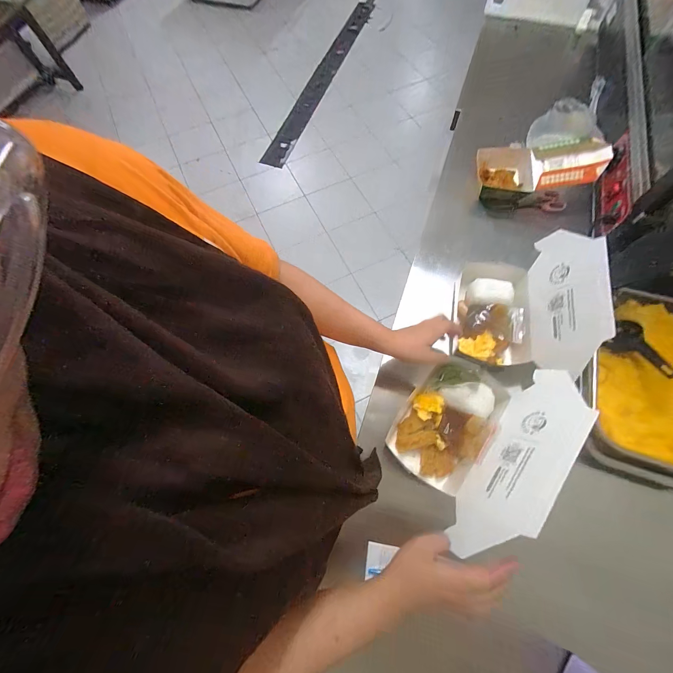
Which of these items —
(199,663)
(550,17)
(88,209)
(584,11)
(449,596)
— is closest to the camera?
(88,209)

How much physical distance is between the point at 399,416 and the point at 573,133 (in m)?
0.816

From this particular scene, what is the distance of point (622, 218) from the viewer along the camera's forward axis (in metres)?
0.569

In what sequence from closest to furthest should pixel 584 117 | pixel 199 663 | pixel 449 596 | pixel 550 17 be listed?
pixel 199 663
pixel 449 596
pixel 584 117
pixel 550 17

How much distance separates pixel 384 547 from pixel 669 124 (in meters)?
1.055

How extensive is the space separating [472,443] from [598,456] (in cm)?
20.0

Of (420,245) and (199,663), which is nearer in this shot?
(199,663)

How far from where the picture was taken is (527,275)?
558 mm

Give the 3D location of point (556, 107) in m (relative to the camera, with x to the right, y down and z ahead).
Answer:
(0.517, -0.539, 0.716)

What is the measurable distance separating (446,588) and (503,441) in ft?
0.647

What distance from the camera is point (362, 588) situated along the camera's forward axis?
1.057ft

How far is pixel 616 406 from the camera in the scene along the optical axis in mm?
474

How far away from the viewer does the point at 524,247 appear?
0.739m

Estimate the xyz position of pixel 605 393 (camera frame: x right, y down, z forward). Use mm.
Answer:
(426, 91, 482)

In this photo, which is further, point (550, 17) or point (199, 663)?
point (550, 17)

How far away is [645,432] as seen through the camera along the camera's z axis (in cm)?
46.2

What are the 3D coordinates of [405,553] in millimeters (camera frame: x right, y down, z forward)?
(78, 244, 343)

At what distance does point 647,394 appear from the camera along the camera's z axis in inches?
18.87

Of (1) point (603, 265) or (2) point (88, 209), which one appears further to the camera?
(1) point (603, 265)

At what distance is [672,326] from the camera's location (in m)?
0.512

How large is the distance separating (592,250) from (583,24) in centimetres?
108.7

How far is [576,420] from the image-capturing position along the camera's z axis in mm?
375

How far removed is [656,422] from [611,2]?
1322 millimetres
